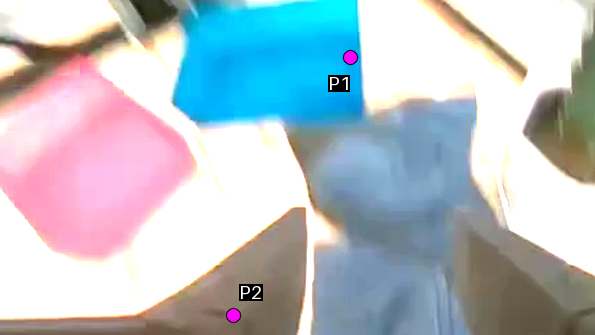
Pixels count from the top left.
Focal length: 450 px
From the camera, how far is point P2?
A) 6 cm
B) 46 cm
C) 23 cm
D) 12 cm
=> A)
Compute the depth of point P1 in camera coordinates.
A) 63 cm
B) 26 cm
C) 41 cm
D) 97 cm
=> A)
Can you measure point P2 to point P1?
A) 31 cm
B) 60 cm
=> B)
